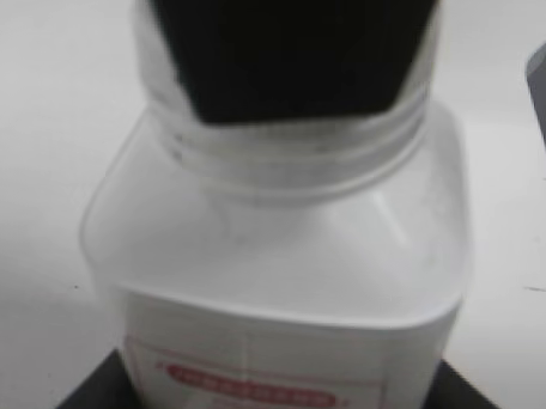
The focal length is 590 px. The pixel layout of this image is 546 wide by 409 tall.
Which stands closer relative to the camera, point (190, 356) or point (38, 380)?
point (190, 356)

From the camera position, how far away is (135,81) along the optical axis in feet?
0.844

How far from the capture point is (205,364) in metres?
0.085

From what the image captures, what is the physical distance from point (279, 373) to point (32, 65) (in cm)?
23.0

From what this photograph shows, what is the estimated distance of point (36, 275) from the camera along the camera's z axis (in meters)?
0.184

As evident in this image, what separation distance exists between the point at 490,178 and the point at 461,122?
1.27 inches

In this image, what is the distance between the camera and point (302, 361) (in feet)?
0.261

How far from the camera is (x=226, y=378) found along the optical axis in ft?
0.279

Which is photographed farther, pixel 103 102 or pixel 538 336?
pixel 103 102

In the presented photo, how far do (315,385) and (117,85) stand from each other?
20.3cm

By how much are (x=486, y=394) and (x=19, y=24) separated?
0.858 feet

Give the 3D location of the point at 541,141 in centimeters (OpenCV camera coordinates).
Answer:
(10.4, -2.4, 23.4)

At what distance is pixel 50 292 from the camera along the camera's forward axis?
17.9cm

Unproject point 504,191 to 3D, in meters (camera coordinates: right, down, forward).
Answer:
(0.083, -0.004, 0.214)

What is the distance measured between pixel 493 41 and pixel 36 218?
21.9cm

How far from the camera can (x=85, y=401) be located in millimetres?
93

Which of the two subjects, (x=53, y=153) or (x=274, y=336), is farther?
(x=53, y=153)

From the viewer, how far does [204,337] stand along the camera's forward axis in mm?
81

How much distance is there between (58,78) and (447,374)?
0.710 ft

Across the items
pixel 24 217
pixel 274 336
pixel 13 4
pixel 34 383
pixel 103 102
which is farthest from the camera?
pixel 13 4

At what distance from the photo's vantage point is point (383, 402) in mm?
87

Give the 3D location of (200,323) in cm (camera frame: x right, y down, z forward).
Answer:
(-1.0, 1.6, 8.0)

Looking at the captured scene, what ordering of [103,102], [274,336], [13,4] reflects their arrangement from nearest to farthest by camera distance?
[274,336], [103,102], [13,4]
